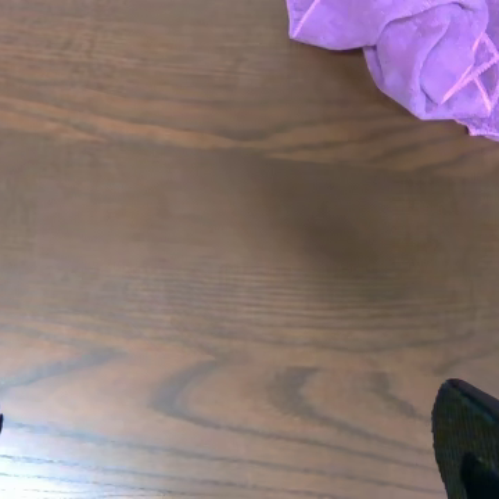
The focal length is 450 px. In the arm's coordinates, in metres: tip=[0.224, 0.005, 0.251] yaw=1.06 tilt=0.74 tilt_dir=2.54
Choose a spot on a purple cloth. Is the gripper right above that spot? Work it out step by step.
Purple cloth: pixel (496, 64)
Spot straight below the gripper: (186, 397)
Error right in the image ≈ 0.274 m
Error up in the image ≈ 0.285 m
Image right, in the arm's axes = (cos(yaw), sin(yaw)) = (cos(1.06), sin(1.06)) = (0.489, 0.872)
Image up, in the arm's axes = (-sin(yaw), cos(yaw)) = (-0.872, 0.489)
Move = error right × image right + error up × image up = 0.274 × (0.489, 0.872) + 0.285 × (-0.872, 0.489) = (-0.115, 0.378) m
Goal = tip + move = (0.224, 0.005) + (-0.115, 0.378) = (0.109, 0.383) m
Distance to move = √((-0.115)² + 0.378²) = 0.395 m
Lined up (within 0.02 m)? 0.395 ≥ 0.02, so no
